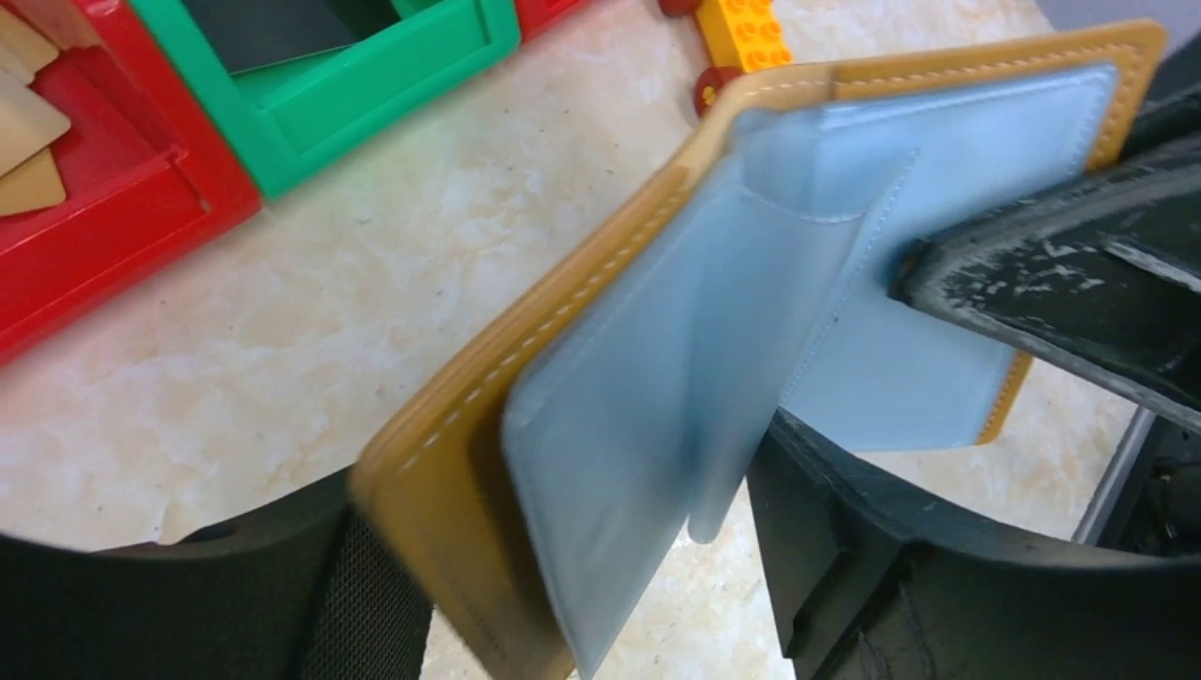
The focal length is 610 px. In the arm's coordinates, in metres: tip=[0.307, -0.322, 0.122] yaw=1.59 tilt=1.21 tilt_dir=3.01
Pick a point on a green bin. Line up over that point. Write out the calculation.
Green bin: at (298, 109)
Spot straight below the gripper: (610, 419)
Error right in the image ~ -0.089 m
Error up in the image ~ 0.104 m
Image right, in the arm's axes = (cos(yaw), sin(yaw)) = (cos(1.59), sin(1.59)) = (-0.019, 1.000)
Image up, in the arm's axes = (-sin(yaw), cos(yaw)) = (-1.000, -0.019)
Move = error right * image right + error up * image up = -0.089 * (-0.019, 1.000) + 0.104 * (-1.000, -0.019) = (-0.102, -0.091) m
New position = tip + move = (0.307, -0.322) + (-0.102, -0.091) = (0.205, -0.413) m
Distance to move = sqrt((-0.102)**2 + (-0.091)**2) = 0.137 m
Lined up already (within 0.02 m)? 0.137 >= 0.02, so no
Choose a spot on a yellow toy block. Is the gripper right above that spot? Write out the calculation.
Yellow toy block: at (740, 27)
Spot straight below the gripper: (610, 419)
Error right in the image ~ 0.093 m
Error up in the image ~ 0.213 m
Image right, in the arm's axes = (cos(yaw), sin(yaw)) = (cos(1.59), sin(1.59)) = (-0.019, 1.000)
Image up, in the arm's axes = (-sin(yaw), cos(yaw)) = (-1.000, -0.019)
Move = error right * image right + error up * image up = 0.093 * (-0.019, 1.000) + 0.213 * (-1.000, -0.019) = (-0.215, 0.089) m
New position = tip + move = (0.307, -0.322) + (-0.215, 0.089) = (0.092, -0.233) m
Distance to move = sqrt((-0.215)**2 + 0.089**2) = 0.233 m
Lined up (within 0.02 m)? 0.233 >= 0.02, so no
